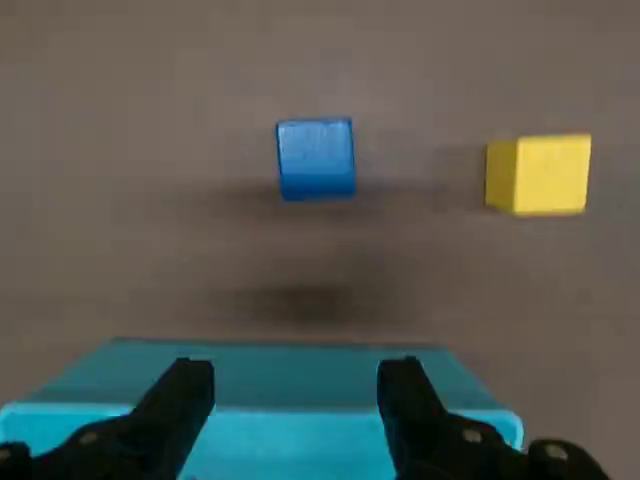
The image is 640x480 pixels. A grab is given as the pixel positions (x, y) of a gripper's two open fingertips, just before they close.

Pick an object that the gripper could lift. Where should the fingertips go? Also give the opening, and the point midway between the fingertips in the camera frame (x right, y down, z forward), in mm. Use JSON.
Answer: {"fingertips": [[519, 230], [528, 114]], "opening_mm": 84, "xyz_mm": [148, -52, 282]}

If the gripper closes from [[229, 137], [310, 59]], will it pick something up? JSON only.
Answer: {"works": false, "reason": "misses"}

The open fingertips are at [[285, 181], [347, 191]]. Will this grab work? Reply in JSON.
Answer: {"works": false, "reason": "too_narrow"}

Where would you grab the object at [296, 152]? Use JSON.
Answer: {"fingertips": [[267, 162], [365, 159]]}

